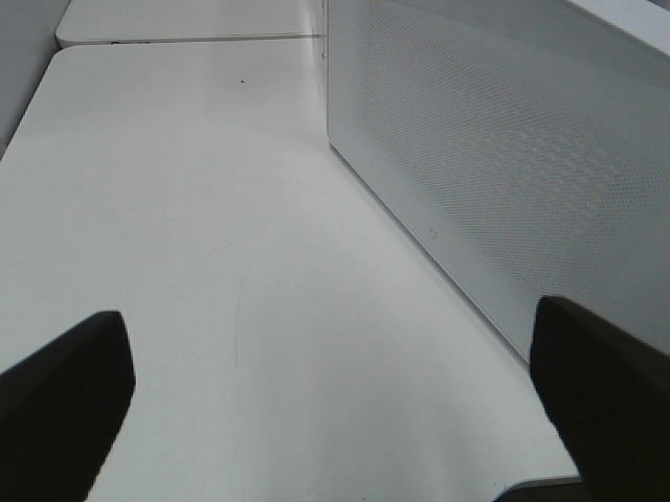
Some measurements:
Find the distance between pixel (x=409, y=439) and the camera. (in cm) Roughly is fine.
36
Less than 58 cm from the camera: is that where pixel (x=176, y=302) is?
Yep
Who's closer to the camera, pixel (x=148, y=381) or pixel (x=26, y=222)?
pixel (x=148, y=381)
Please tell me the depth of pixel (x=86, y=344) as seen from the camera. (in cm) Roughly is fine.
10
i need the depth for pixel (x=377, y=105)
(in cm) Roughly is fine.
43
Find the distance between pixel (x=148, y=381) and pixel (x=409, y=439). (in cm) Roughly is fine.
19
